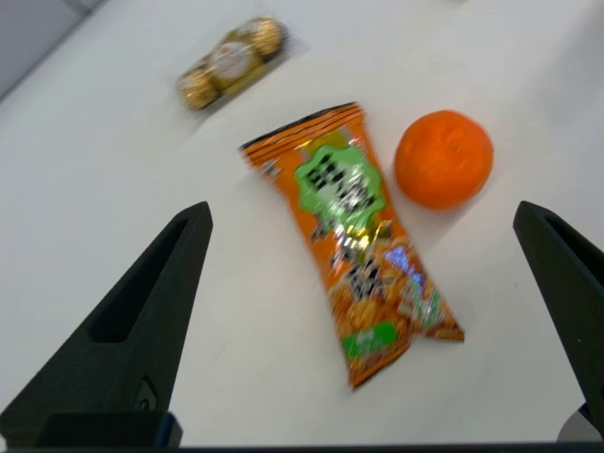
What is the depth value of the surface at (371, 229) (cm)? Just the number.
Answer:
30.7
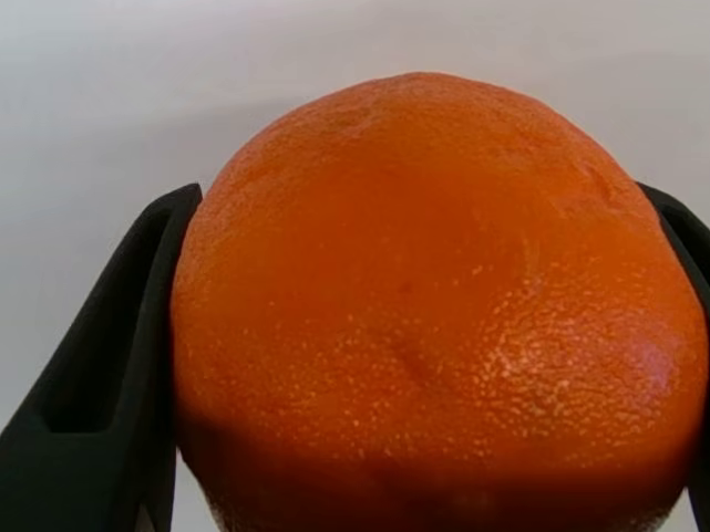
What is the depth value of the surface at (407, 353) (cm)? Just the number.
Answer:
7.3
